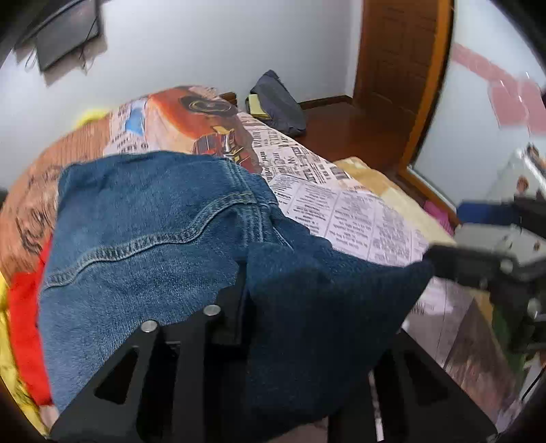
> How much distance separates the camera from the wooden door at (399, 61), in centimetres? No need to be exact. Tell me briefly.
The camera is 105 cm from the wooden door at (399, 61).
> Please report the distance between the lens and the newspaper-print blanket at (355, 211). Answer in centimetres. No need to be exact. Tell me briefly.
Roughly 22 cm.
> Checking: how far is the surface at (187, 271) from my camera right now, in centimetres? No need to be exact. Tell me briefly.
I'd say 11 cm.
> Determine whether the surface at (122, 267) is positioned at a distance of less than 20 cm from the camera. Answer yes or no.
yes
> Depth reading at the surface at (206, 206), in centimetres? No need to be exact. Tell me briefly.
It's roughly 14 cm from the lens.
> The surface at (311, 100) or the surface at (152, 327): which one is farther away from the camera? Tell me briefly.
That would be the surface at (311, 100).
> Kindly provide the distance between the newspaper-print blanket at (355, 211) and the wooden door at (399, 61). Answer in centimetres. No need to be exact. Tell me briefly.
Around 173 cm.
